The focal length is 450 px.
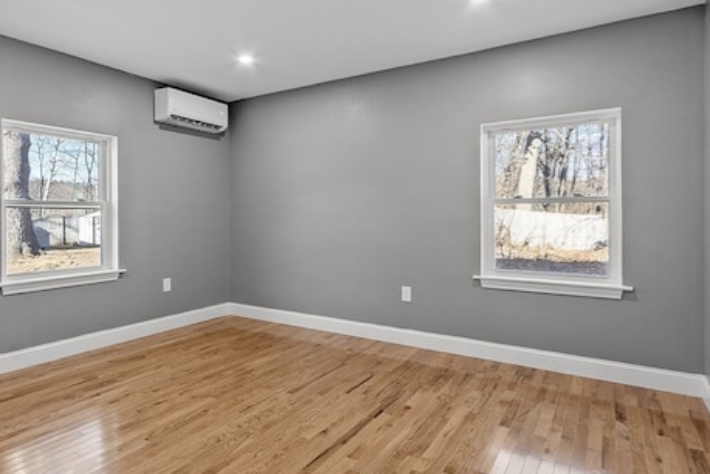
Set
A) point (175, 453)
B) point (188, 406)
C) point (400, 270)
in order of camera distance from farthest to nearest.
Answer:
point (400, 270) > point (188, 406) > point (175, 453)

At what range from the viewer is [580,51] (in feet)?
11.2

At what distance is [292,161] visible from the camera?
4809 mm

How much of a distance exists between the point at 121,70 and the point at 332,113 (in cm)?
203

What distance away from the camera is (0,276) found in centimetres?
319

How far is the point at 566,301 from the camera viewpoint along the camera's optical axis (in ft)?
11.6

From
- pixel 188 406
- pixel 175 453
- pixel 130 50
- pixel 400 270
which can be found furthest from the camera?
pixel 400 270

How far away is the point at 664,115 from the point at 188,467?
3575 mm

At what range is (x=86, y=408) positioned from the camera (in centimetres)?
268

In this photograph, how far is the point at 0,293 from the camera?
3.19 m

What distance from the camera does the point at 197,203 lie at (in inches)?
191

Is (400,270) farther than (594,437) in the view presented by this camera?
Yes

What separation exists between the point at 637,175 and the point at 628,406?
1.52 meters

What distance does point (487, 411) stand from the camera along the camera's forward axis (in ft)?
9.27

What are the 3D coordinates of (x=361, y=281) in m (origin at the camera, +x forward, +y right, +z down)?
(4.45, 0.05, 0.42)

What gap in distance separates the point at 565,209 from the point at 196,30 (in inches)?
121

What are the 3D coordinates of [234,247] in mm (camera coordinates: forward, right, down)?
(5231, -1425, 113)

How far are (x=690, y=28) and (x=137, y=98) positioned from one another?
4408mm

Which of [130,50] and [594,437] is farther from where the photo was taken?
[130,50]

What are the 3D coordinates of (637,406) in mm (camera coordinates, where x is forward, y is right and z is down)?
(2956, 1703, 1024)

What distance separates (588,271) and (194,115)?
3860 millimetres

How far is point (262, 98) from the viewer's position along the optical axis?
4967mm
